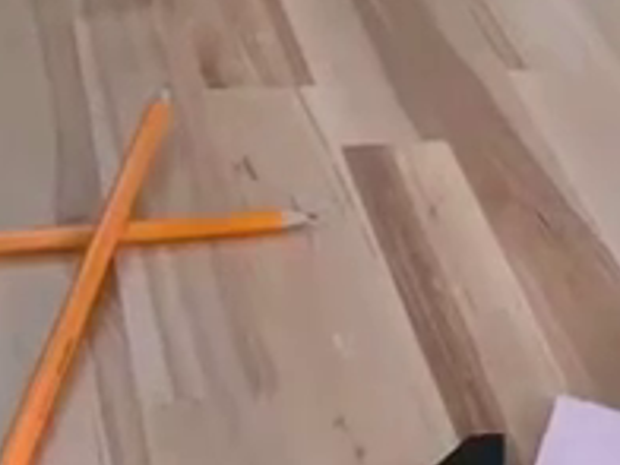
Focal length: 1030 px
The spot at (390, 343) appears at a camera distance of 13 in.
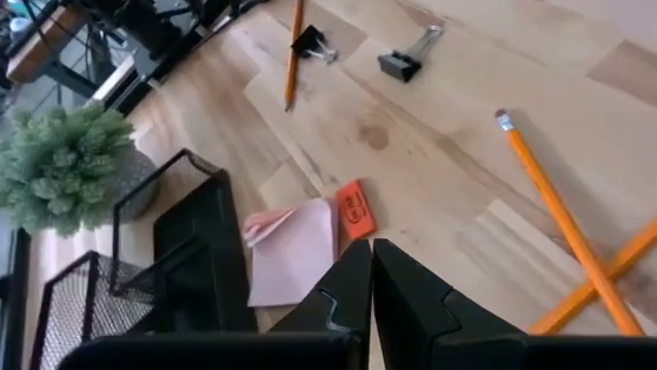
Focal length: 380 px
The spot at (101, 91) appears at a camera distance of 28 in.
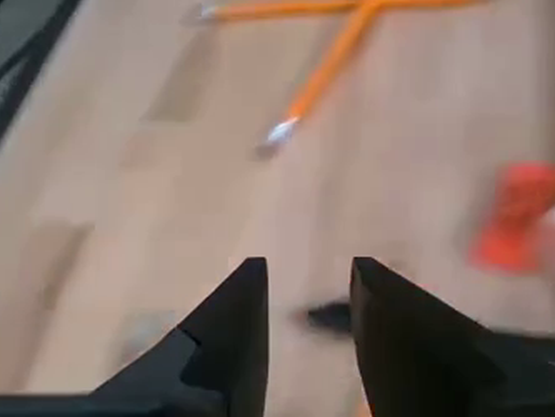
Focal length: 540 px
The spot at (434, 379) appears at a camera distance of 3 in.
